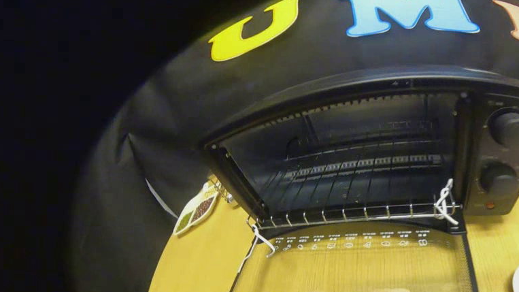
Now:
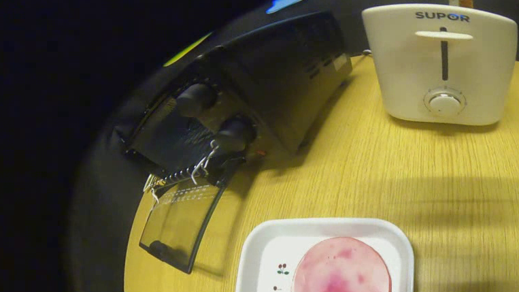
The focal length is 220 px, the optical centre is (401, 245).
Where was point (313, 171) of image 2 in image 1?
out of view
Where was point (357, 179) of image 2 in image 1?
out of view
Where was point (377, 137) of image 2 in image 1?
out of view
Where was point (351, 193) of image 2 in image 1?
out of view
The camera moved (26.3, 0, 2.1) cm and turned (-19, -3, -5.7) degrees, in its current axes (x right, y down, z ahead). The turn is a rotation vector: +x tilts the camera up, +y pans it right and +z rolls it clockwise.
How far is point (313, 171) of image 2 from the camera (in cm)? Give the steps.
In image 1: out of view, so can't triangulate
Estimated depth ≈ 19.5 cm
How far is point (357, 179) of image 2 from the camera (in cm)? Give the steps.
In image 1: out of view, so can't triangulate
Estimated depth ≈ 18.5 cm
